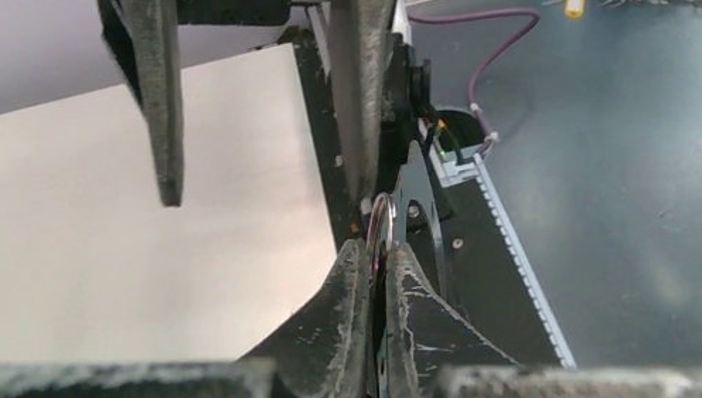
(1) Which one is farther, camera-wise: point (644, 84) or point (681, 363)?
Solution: Point (644, 84)
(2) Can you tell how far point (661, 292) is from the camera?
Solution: 49 centimetres
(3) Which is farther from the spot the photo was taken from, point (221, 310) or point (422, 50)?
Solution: Point (422, 50)
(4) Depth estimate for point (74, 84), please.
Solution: 86 centimetres
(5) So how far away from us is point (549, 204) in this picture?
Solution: 57 centimetres
